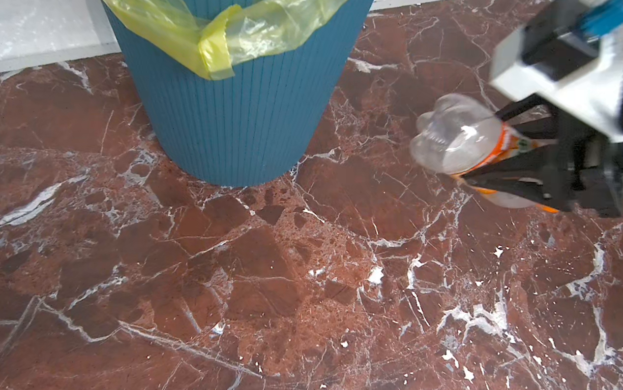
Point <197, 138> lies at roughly 30cm from the camera.
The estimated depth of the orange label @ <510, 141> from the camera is 31cm.
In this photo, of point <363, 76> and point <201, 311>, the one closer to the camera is point <201, 311>.
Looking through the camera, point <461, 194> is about 44cm away.
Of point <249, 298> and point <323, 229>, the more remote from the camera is point <323, 229>.
